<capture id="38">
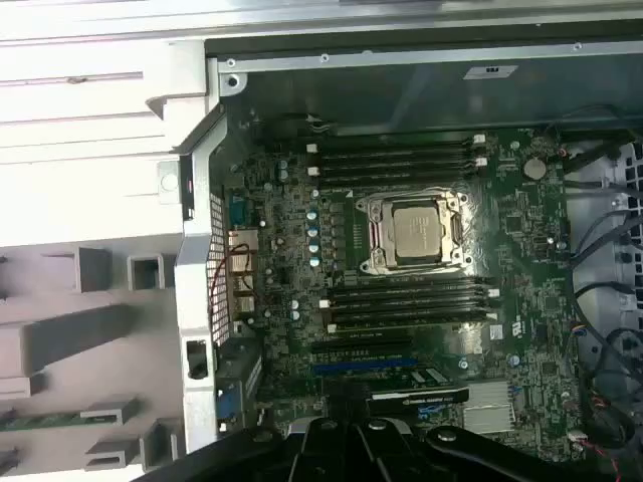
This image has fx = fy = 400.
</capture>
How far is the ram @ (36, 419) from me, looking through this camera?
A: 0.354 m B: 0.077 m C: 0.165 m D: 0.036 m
A: 0.354 m
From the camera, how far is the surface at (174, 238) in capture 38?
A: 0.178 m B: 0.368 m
B: 0.368 m
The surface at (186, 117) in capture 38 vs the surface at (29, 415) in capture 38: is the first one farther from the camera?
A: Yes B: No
B: No
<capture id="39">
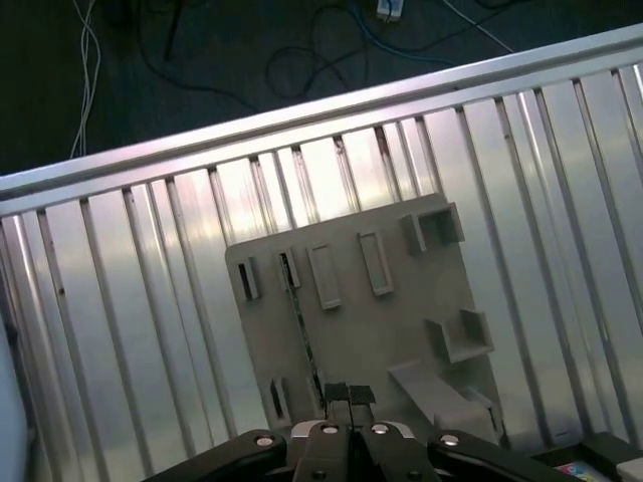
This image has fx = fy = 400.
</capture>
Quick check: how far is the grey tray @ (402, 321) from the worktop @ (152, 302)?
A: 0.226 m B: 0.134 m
A: 0.226 m
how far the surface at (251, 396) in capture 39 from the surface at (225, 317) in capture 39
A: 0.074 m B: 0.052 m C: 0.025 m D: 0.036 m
A: 0.074 m
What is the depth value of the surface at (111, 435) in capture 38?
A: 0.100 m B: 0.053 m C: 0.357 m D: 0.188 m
C: 0.357 m
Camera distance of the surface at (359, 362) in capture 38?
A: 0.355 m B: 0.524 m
A: 0.355 m
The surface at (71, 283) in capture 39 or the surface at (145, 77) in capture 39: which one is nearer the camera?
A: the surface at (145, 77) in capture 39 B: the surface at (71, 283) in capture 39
B: the surface at (71, 283) in capture 39
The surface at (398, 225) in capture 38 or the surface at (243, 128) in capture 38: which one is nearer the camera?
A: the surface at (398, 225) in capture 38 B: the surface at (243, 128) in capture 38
B: the surface at (243, 128) in capture 38
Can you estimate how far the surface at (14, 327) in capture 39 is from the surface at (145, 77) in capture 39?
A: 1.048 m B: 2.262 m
A: 1.048 m
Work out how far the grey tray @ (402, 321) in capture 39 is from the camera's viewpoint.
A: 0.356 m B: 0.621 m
A: 0.356 m
